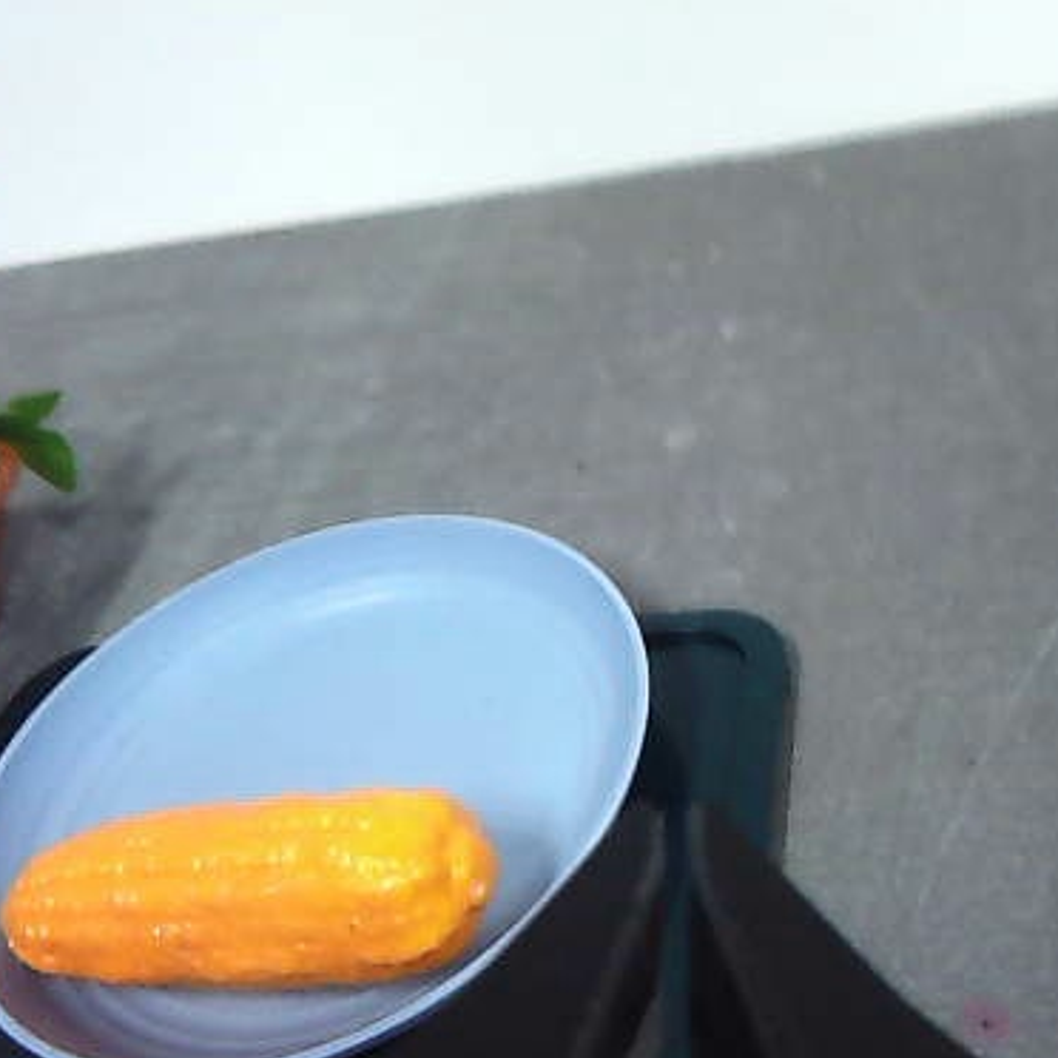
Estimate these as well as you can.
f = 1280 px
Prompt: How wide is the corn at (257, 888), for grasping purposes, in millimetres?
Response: 44 millimetres

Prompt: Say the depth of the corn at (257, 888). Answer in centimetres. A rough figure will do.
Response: 30 centimetres

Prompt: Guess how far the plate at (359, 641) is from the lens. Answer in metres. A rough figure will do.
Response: 0.43 metres

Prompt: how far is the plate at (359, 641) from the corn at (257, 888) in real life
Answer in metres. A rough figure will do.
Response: 0.13 metres

